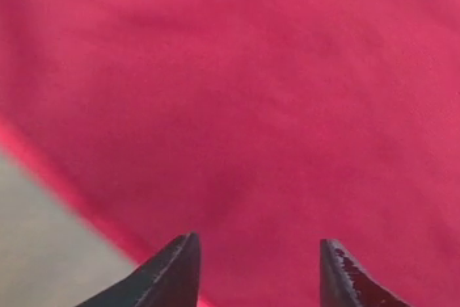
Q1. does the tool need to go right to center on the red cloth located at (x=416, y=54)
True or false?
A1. True.

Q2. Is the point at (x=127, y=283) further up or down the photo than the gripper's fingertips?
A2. Down.

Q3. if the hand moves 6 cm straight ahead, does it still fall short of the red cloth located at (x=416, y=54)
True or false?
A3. True.

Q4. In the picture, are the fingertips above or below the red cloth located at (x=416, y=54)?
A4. Below.

